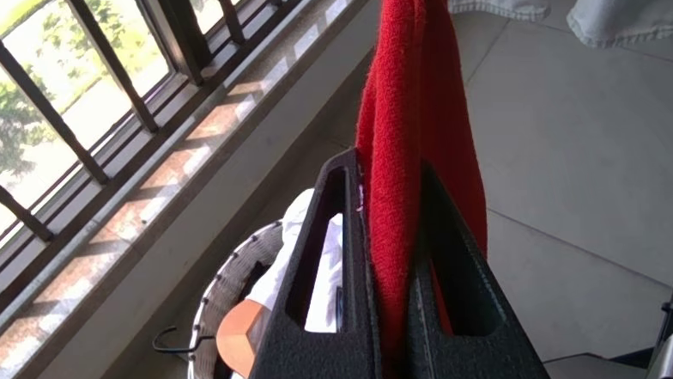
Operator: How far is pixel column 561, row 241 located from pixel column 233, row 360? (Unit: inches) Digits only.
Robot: 28.9
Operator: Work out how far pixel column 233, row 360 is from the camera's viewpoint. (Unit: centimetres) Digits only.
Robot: 74.7
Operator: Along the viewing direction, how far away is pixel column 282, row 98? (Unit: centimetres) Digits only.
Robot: 115.7
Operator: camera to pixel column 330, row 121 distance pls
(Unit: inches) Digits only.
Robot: 54.2
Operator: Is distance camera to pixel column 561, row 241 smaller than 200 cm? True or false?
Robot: True
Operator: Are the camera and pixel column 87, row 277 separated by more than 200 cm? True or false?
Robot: False
